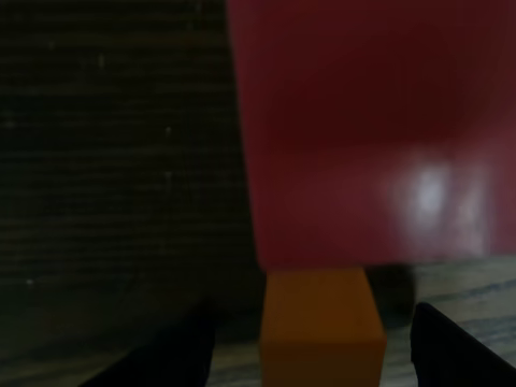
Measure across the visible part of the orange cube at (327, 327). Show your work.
Physical span ≈ 2.5 cm
Edge pixels: (261, 327), (383, 327)
Span in pixels = 383 - 261 = 122 px
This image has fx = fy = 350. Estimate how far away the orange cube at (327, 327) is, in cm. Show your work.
Distance from the camera = focal length × physical span / span in pixels = 350 × 2.5 / 122 = 7.2 cm
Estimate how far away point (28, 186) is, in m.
0.080
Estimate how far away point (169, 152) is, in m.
0.079
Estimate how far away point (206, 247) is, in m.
0.089
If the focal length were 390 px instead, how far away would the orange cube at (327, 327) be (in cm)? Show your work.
Distance from the camera = focal length × physical span / span in pixels = 390 × 2.5 / 122 = 8.0 cm
